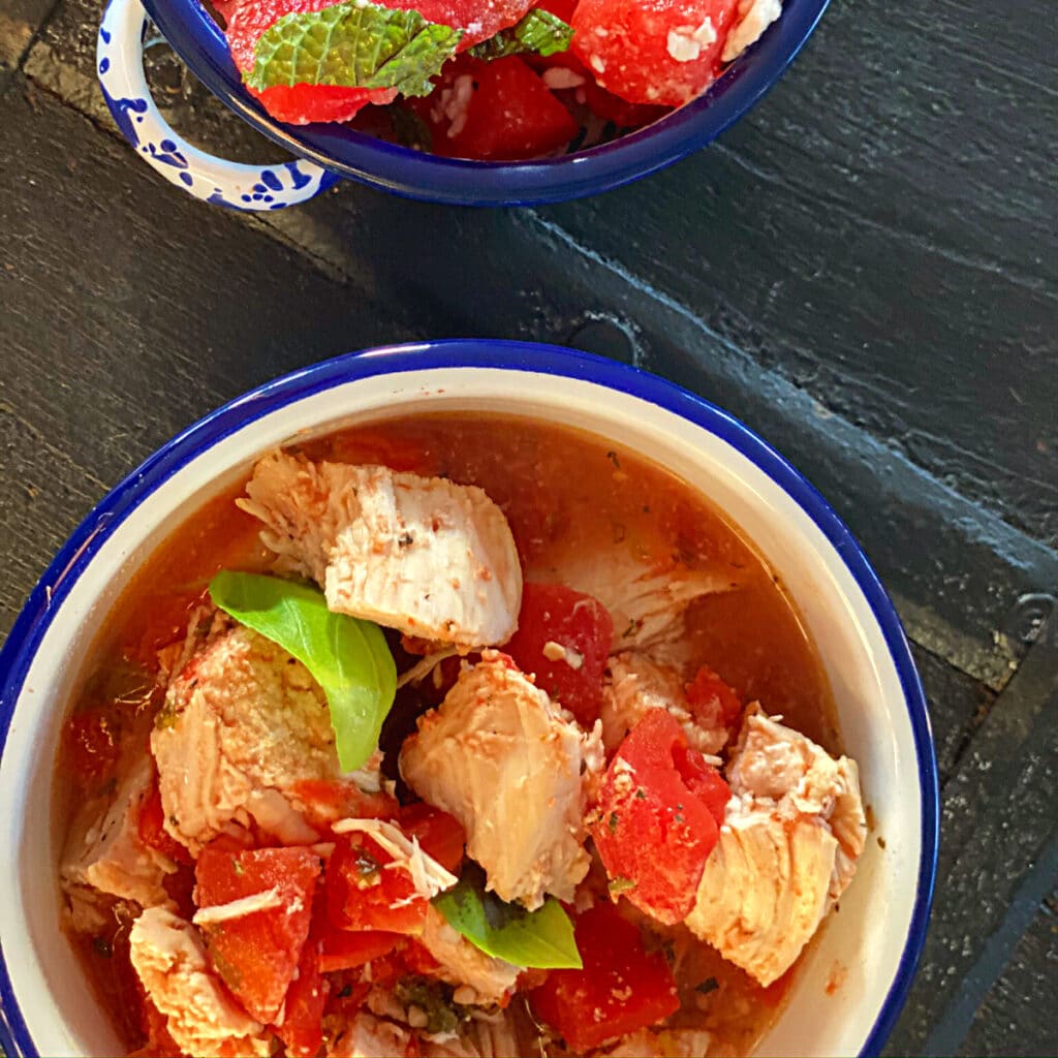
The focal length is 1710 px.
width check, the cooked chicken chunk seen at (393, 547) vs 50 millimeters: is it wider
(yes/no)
no
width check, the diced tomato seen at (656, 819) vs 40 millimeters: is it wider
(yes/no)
no
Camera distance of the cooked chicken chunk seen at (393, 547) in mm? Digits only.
231
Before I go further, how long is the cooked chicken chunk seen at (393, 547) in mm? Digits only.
40
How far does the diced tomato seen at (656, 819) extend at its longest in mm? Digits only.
29
